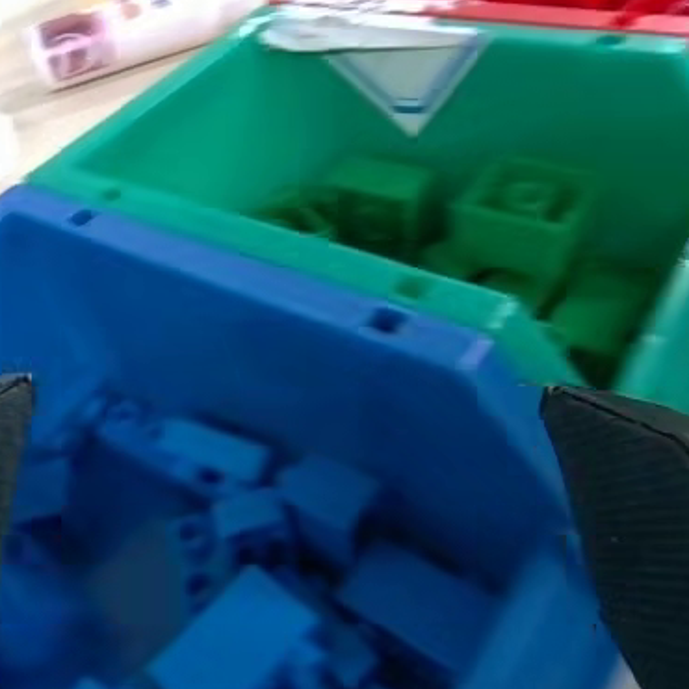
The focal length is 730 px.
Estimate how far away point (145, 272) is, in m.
0.184
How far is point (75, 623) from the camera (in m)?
0.187
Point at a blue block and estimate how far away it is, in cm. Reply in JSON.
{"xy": [431, 611], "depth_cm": 15.8}
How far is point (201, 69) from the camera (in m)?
0.243
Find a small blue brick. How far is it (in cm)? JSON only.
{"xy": [333, 496], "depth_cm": 17.4}
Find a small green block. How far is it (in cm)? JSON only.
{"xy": [519, 221], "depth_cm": 21.1}
